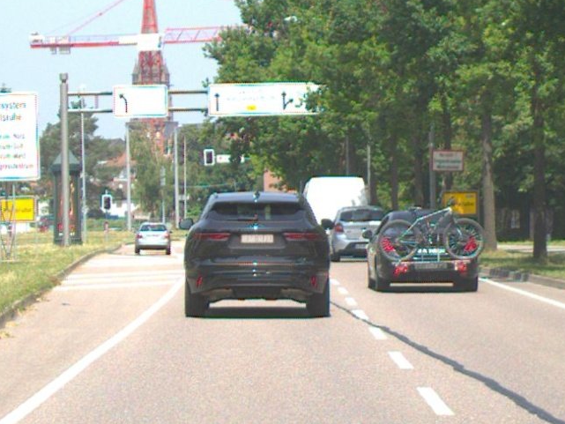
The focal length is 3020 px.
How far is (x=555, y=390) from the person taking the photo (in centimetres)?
2443

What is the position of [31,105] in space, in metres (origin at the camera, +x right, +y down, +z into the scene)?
(-5.87, -2.48, 70.52)

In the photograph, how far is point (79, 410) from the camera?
70.8ft

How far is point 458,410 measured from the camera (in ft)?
72.1

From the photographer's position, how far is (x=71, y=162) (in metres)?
70.2

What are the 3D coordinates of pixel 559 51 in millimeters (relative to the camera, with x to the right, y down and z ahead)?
(5850, -3369, 64050)

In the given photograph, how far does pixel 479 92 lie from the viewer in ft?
261

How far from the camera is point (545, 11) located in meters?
60.5

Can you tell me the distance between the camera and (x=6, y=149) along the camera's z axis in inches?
2773

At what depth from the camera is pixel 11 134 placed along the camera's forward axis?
70480 millimetres

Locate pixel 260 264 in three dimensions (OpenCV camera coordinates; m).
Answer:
(-0.28, 0.66, 38.53)

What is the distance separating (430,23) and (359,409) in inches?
2193

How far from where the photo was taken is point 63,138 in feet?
231
